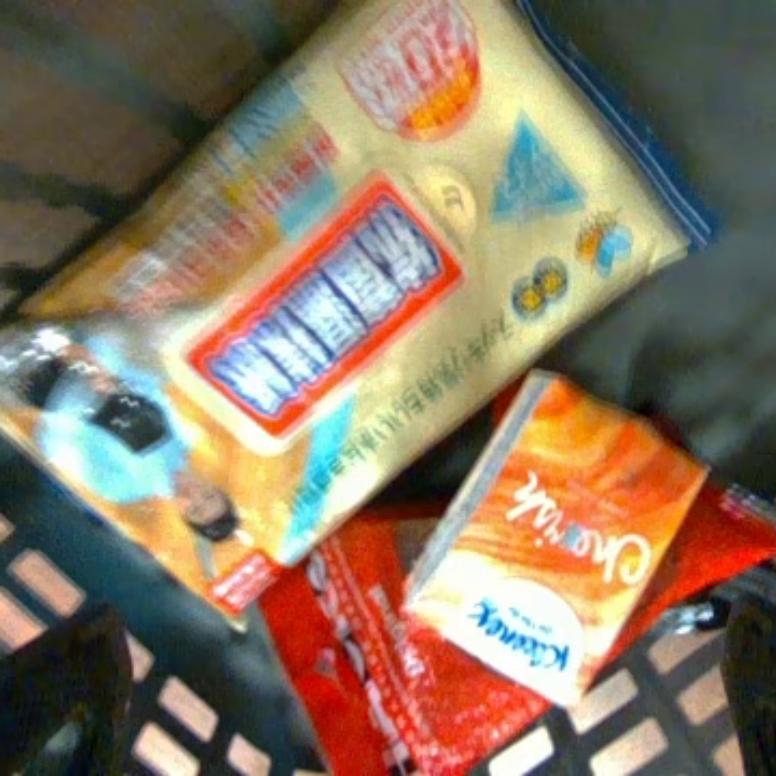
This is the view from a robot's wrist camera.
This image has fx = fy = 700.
(1) Which side of centre, left or right, is the only one the small orange packet at pixel (537,567) is absent from?
Solution: Left
(2) If the image is read out row by row starting from the top, is the small orange packet at pixel (537,567) reached before the yellow pack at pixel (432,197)?
Solution: No
